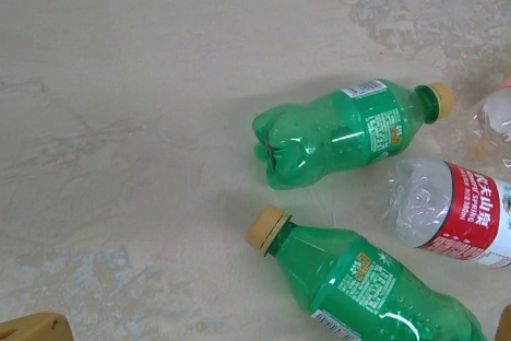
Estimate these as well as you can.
### Suppose the picture is drawn on a screen starting at its top row. Which shows up first, the green bottle at (x=359, y=125) or the yellow cap at (x=264, y=228)?
the green bottle

### To slide the green bottle at (x=359, y=125) horizontally in the image until it touches the yellow cap at (x=264, y=228), which way does the green bottle at (x=359, y=125) move, right or left?
left

### If the arm must grab whichever item is horizontally nearer the right edge of the image, which does it take, the green bottle at (x=359, y=125) or the yellow cap at (x=264, y=228)?
the green bottle

